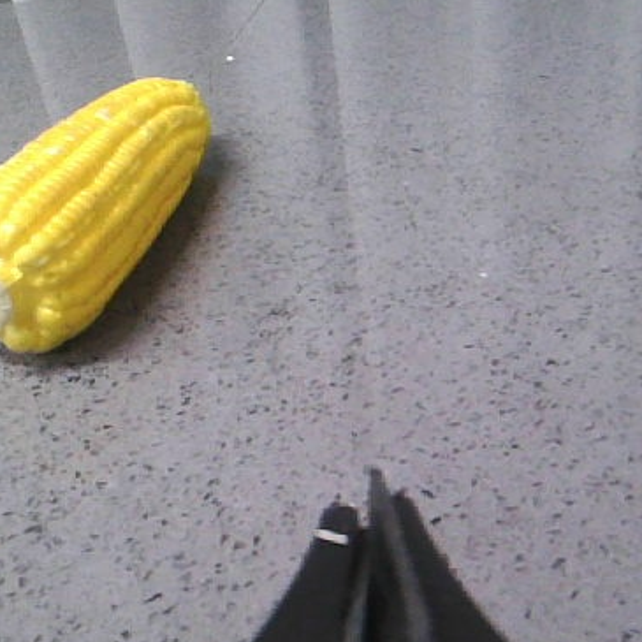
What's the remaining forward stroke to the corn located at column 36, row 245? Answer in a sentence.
Ignoring sideways offset, the corn located at column 36, row 245 is ahead of the fingertips along the tool axis by 13.1 cm.
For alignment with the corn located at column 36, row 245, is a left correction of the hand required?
yep
